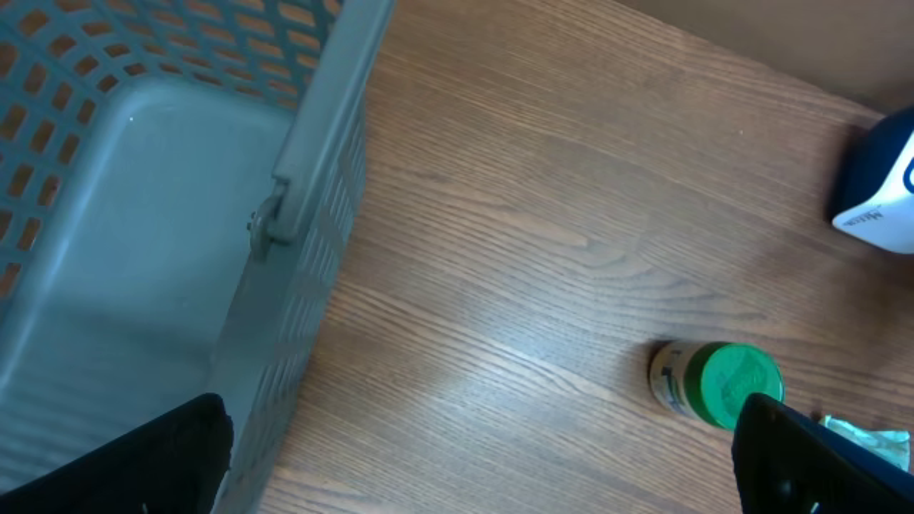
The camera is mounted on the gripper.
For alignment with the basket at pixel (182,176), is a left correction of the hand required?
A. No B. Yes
B.
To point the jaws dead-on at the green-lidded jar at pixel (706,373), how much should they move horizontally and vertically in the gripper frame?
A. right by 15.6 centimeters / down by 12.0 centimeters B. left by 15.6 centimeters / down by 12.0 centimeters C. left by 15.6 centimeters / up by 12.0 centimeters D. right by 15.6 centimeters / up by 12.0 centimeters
A.
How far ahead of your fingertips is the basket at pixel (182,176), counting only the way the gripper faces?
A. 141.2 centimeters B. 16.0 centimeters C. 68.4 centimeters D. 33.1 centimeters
D.
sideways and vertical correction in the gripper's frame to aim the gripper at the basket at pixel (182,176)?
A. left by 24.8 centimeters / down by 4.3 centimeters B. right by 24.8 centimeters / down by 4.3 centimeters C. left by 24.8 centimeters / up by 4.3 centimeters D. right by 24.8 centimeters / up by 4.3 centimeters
A.
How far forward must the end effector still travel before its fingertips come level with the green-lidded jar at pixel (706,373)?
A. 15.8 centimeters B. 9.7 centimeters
A.
